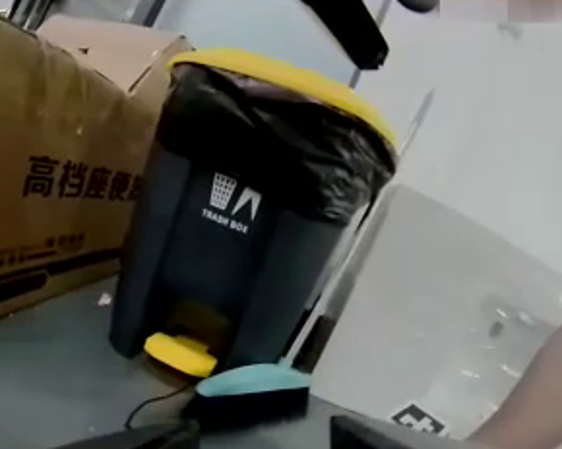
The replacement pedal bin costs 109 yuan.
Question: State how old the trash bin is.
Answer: I can't tell the bin's age from the photo.

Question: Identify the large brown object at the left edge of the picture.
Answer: It is a cardboard box with Chinese characters printed on it.

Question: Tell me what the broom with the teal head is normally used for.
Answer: It is normally used for sweeping dirt and debris off the floor.

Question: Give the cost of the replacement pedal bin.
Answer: 109 yuan

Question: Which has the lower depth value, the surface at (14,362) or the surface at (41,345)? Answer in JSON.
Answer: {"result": "surface at (14,362)"}

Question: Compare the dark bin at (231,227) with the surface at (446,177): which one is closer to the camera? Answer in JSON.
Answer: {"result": "dark bin at (231,227)"}

